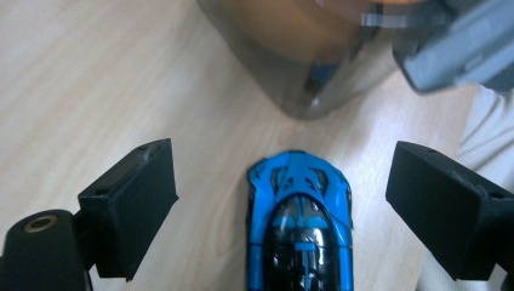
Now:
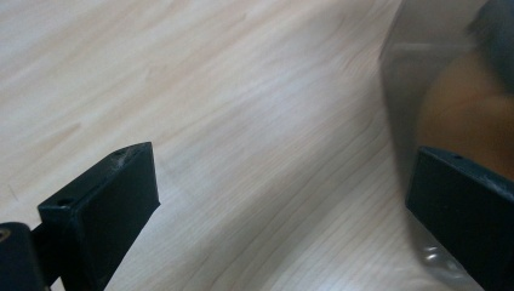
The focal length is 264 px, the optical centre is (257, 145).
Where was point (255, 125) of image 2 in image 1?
[61, 66]
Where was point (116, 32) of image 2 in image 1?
out of view
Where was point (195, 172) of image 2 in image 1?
[9, 125]
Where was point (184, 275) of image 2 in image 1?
[19, 214]
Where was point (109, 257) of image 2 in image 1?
on the gripper
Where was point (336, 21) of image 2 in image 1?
out of view
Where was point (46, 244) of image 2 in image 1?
on the gripper
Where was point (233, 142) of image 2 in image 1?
[42, 87]
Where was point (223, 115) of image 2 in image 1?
[26, 67]
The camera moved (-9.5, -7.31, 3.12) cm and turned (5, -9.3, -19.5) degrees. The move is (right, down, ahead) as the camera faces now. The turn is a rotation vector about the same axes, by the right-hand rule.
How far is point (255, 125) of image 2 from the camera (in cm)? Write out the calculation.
Same point in image 1: (61, 66)
Lens distortion: small
With the camera's turn undone = (61, 66) rotated by (-5, 9.3, 19.5) degrees = (153, 49)
Disparity in x = 153 - 255 = -102 px
Pixels from centre = 153 - 257 = -104 px
Depth = (focal length * move right - pixels from centre * move ahead) / disparity = (264 * (-9.5) - (-104) * 3.12) / (-102) = (-2508 - (-324.48)) / (-102) = -2183.52 / (-102) = 21.4 cm
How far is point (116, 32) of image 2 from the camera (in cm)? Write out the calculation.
Same point in image 1: out of view, so can't triangulate
Depth ~ 24.8 cm
